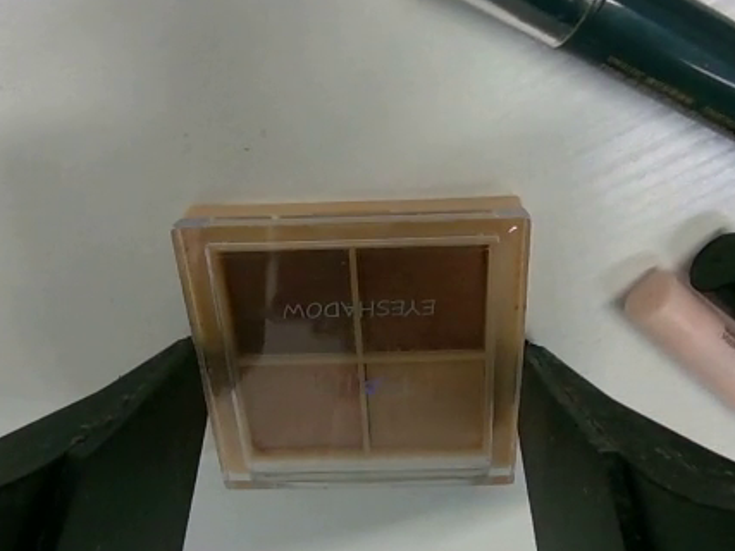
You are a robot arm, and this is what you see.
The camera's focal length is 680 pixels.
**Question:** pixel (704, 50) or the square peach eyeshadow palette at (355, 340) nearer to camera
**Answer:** I'd say pixel (704, 50).

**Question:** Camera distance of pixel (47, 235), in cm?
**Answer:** Approximately 14.0 cm.

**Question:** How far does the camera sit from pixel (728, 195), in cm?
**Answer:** It's about 12.9 cm away.

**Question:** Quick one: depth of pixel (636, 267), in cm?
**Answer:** 13.8 cm, roughly.

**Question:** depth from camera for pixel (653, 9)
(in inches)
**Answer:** Approximately 4.1 in.

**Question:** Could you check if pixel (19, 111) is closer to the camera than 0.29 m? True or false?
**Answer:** true

